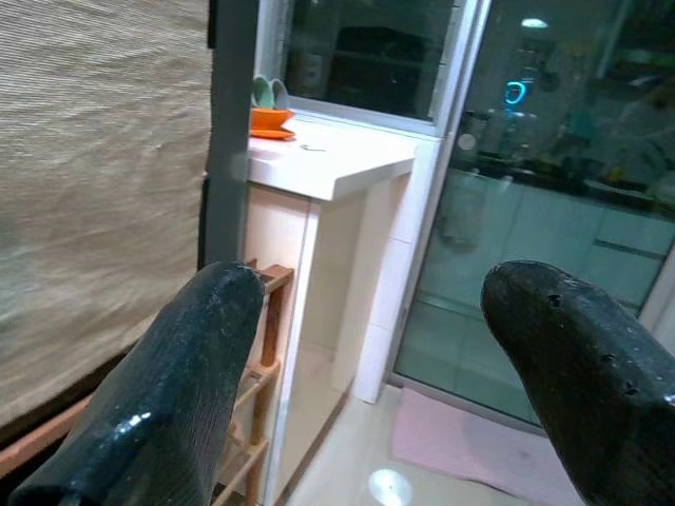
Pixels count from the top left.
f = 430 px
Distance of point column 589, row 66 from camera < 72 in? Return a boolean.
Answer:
True
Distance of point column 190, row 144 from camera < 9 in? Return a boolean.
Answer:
False
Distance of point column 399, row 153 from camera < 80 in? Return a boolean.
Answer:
True
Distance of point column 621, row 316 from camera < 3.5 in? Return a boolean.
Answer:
True
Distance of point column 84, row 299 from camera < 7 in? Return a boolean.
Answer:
False
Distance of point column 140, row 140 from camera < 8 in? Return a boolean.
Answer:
False
